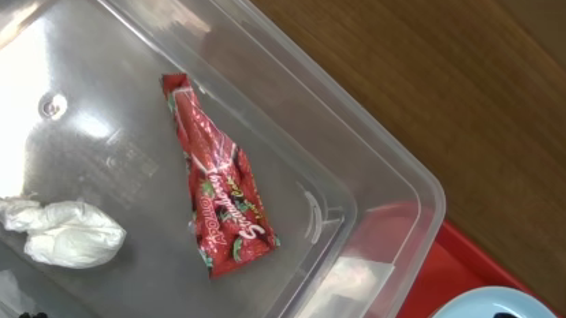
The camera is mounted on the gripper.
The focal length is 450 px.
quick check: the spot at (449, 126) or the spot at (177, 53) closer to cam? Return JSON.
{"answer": "spot at (177, 53)"}
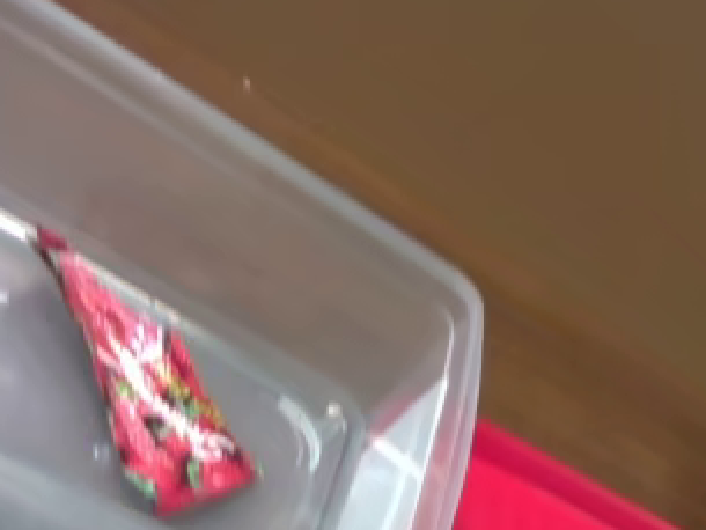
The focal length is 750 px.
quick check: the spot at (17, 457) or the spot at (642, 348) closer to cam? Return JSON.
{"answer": "spot at (17, 457)"}
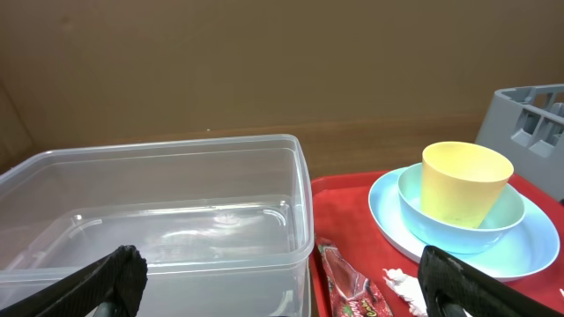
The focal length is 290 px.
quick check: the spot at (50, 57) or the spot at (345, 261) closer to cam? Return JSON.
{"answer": "spot at (345, 261)"}
